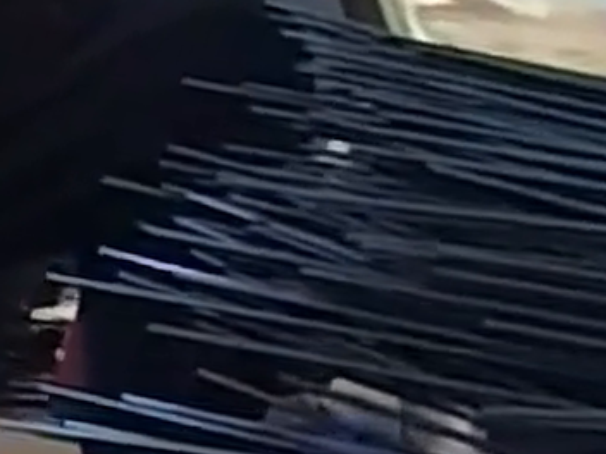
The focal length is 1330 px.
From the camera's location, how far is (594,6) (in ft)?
1.97

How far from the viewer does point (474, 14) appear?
1.905 ft

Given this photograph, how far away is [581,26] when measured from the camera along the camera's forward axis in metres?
0.59

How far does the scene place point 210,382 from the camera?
2.556ft

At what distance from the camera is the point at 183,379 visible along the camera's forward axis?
2.563 feet

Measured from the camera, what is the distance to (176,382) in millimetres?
782

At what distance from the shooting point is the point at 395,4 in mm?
589
